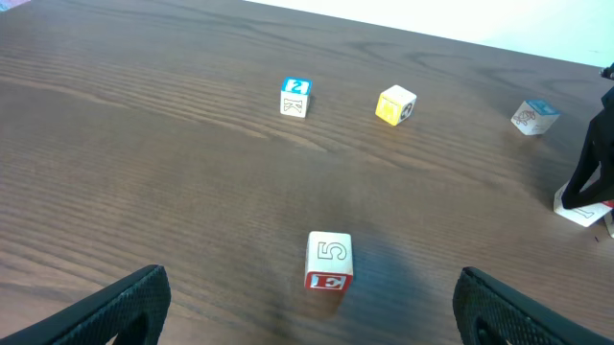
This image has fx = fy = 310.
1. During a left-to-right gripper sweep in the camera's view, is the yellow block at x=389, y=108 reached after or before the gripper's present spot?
After.
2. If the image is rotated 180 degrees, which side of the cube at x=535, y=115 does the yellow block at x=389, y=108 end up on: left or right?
Right.
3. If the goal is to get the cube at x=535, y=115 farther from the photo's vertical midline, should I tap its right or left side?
Left.
